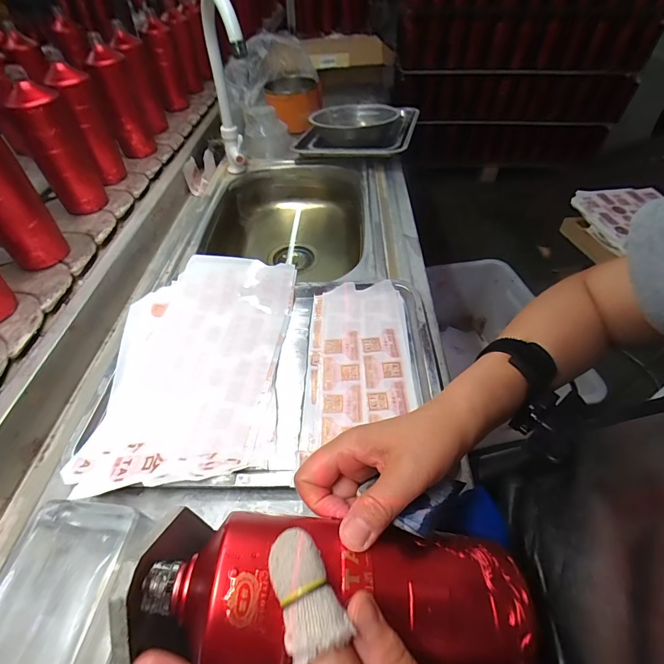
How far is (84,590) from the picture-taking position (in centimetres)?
26.8

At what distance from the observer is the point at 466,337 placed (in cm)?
137.5

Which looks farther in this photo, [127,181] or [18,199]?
[127,181]

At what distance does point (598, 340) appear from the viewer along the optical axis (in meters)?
0.32

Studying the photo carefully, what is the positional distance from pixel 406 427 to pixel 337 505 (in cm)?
6.9

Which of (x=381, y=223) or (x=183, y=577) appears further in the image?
(x=381, y=223)

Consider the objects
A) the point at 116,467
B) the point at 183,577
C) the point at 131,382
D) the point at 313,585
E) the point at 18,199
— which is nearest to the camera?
the point at 313,585

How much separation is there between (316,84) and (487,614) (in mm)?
1074

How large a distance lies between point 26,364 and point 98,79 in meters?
0.60

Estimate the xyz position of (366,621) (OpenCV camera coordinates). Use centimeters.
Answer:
(1.6, 13.3, 16.8)

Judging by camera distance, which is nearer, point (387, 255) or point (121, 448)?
point (121, 448)

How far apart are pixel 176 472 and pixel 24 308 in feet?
1.17

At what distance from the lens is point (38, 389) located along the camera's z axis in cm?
41.3

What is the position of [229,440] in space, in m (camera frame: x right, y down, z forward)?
(-0.106, 0.113, 0.383)

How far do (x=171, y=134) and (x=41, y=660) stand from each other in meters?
0.99

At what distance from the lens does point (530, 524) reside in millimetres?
337

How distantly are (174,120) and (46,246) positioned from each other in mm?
577

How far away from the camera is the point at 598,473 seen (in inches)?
9.29

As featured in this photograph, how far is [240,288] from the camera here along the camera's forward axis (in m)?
0.52

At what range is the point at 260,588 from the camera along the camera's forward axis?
184 millimetres

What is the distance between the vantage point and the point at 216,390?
0.42 meters

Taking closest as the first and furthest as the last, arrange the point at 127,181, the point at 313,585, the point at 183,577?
the point at 313,585, the point at 183,577, the point at 127,181

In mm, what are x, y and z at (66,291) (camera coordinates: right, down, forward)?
(-377, -58, 522)
